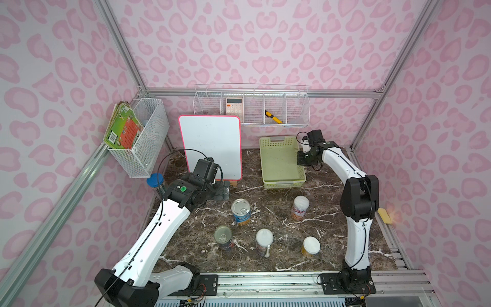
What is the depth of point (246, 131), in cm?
118.8
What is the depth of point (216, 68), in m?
0.903
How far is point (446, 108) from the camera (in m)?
0.685
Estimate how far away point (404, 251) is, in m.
0.871
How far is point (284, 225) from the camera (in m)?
0.904
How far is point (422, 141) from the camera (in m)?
0.778
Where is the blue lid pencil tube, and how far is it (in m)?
(153, 181), 0.832 m
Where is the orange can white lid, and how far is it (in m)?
(311, 246), 0.778 m
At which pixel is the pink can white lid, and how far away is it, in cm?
(301, 203), 84.9 cm
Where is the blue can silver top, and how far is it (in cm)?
(242, 216), 82.6 cm
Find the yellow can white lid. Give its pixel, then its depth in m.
(264, 237), 0.738 m
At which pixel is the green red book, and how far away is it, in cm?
(124, 127), 74.8 cm
